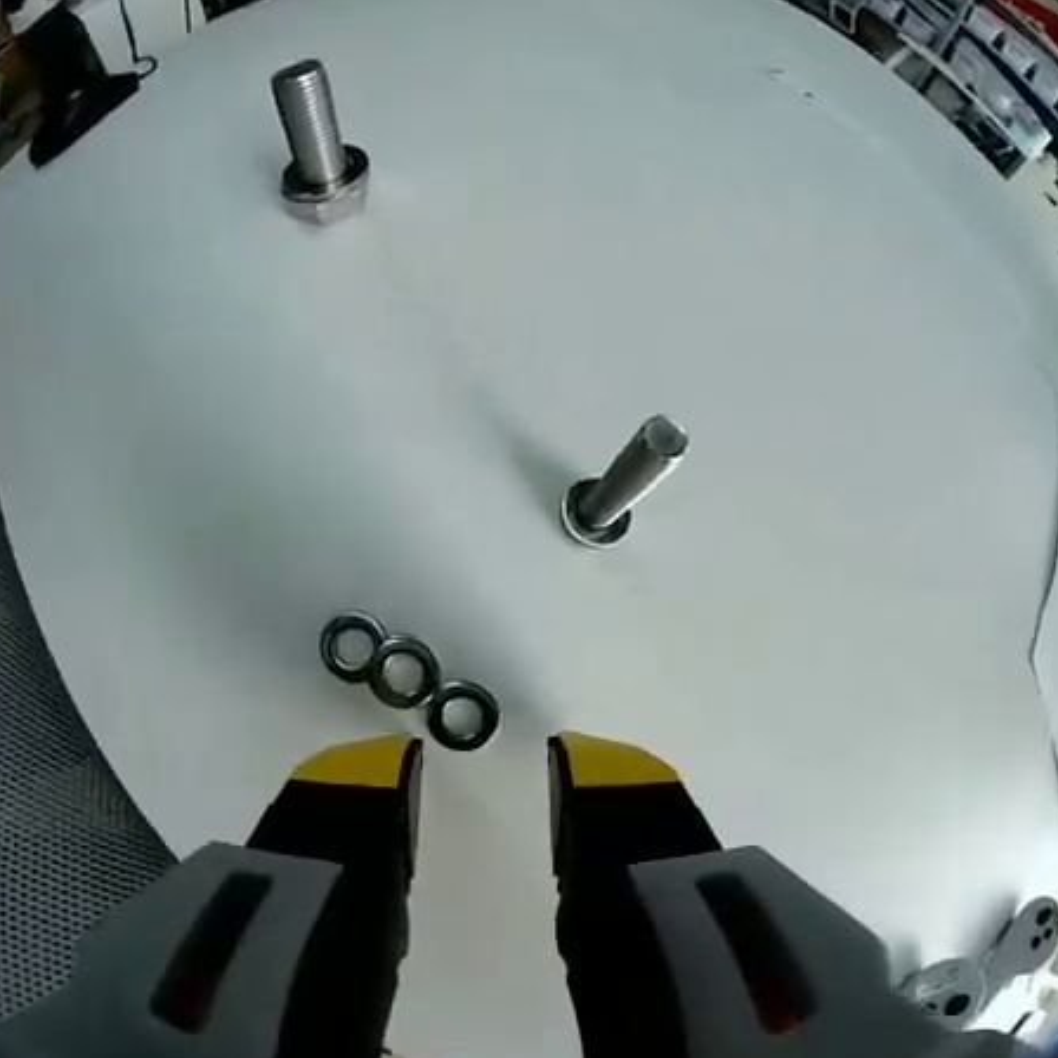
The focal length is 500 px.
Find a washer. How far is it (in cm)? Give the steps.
Pixel: (459, 690)
Endpoints: (428, 715), (499, 715)
Apparent span = 499 − 428 = 71 px
Actual span ≈ 1.9 cm
Distance from the camera = focal length × actual span / apparent span = 500 × 1.9 / 71 = 13.4 cm
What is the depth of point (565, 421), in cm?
14.8
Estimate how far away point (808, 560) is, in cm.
13.8
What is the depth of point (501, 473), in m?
0.144
